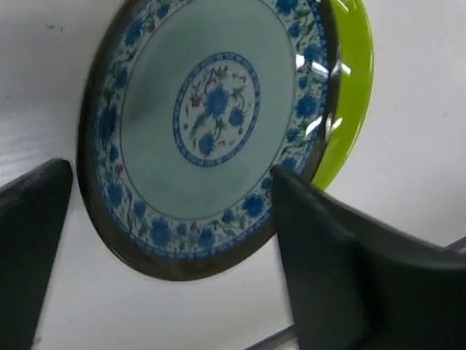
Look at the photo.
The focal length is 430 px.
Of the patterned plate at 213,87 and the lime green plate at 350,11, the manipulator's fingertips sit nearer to the patterned plate.
